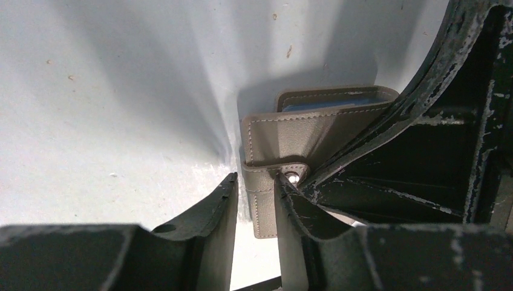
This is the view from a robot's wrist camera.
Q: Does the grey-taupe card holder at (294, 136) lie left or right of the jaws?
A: right
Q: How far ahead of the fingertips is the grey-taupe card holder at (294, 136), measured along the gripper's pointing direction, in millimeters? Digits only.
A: 13
